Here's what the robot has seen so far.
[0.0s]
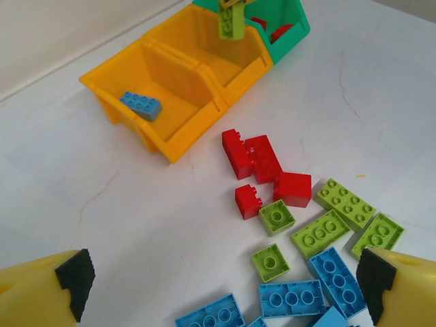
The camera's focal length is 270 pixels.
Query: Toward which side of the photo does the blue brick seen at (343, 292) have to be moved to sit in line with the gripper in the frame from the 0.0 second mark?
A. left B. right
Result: A
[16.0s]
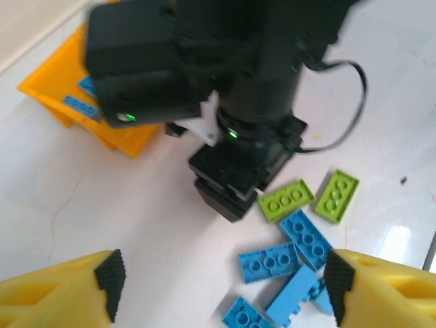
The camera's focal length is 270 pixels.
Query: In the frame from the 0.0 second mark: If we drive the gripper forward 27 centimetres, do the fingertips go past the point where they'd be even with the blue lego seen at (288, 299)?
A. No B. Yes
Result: B
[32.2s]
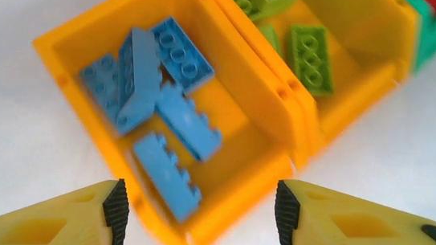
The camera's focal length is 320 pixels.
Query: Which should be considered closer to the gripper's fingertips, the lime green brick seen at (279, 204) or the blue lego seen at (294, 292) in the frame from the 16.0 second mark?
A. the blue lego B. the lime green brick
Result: A
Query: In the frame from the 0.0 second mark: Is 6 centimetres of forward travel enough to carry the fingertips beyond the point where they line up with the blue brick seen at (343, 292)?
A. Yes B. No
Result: B
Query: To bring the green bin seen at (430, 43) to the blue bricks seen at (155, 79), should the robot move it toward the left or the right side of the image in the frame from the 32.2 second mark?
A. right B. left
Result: B
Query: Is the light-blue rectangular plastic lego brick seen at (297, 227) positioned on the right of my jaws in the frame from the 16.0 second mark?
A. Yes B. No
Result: A
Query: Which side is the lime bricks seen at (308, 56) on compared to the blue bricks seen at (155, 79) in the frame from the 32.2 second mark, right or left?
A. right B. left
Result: A
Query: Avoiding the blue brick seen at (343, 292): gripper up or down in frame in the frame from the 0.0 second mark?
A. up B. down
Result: A
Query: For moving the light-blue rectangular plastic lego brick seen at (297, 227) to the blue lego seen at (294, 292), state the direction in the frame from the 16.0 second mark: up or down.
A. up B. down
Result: B
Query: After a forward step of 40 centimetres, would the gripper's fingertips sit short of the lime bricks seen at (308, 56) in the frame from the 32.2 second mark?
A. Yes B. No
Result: B
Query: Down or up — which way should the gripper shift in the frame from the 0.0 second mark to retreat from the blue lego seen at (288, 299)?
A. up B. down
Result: A
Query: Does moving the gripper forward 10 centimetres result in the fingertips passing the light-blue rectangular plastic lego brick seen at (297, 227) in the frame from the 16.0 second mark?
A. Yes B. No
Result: B
